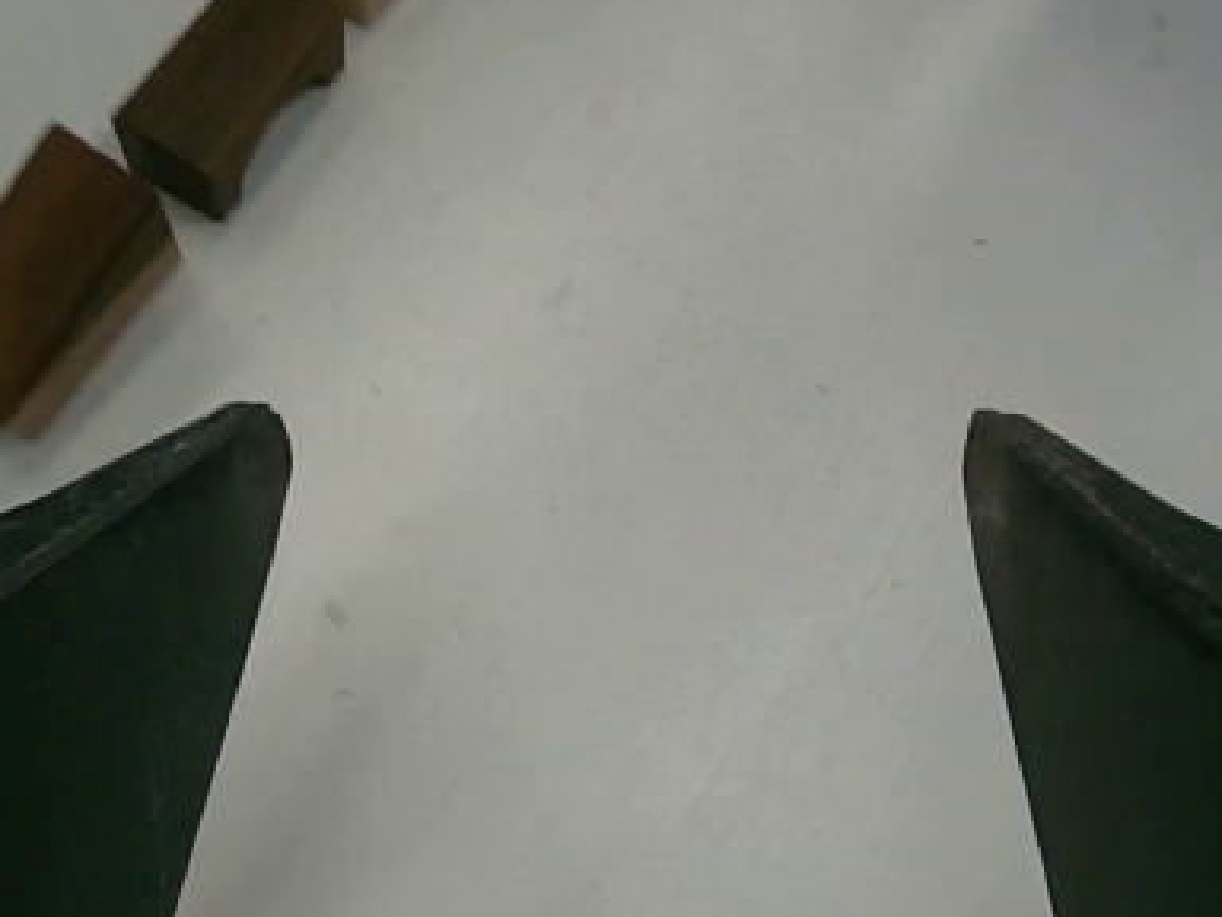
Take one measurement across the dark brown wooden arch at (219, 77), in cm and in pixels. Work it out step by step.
Real span ≈ 3.2 cm
Endpoints: (175, 42), (275, 120)
Span in pixels = √((275 − 175)² + (120 − 42)²) = 127 px
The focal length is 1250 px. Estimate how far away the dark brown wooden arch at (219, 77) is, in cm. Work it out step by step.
Depth = focal length × real span ÷ span in pixels = 1250 × 3.2 ÷ 127 = 31.5 cm
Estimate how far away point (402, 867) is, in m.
0.291
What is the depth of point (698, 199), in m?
0.369
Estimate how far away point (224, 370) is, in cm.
32.1
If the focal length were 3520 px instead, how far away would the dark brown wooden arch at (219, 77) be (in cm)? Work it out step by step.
Depth = focal length × real span ÷ span in pixels = 3520 × 3.2 ÷ 127 = 88.7 cm
